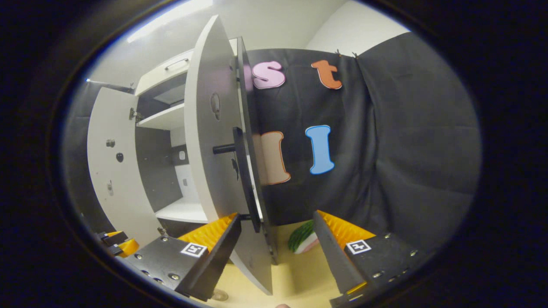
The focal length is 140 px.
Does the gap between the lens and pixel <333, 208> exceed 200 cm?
No

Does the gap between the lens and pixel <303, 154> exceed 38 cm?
Yes

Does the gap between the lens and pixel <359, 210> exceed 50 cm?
Yes

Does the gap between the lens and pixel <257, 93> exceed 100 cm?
No

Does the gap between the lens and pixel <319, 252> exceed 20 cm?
Yes

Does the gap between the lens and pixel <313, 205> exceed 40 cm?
Yes

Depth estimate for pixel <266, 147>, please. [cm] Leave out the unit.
73.0

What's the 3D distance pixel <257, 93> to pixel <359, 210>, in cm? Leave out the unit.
110.9

